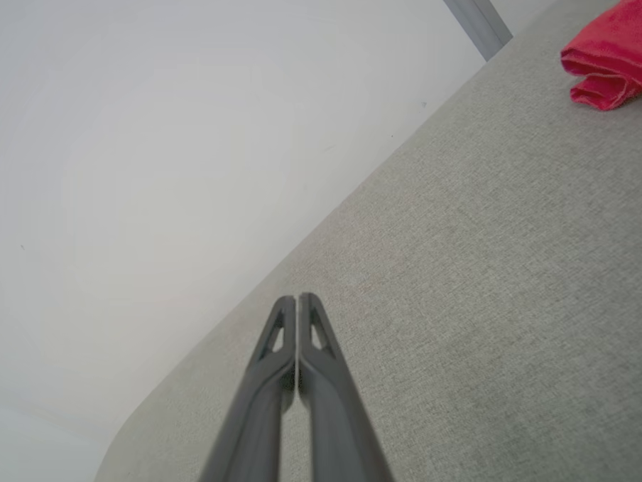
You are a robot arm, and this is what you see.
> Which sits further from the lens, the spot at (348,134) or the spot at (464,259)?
The spot at (348,134)
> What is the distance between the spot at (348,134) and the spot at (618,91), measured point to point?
About 0.401 metres
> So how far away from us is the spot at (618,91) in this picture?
About 0.220 metres
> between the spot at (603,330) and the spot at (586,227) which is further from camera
The spot at (586,227)
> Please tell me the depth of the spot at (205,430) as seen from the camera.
About 0.349 metres
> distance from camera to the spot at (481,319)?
About 0.204 metres
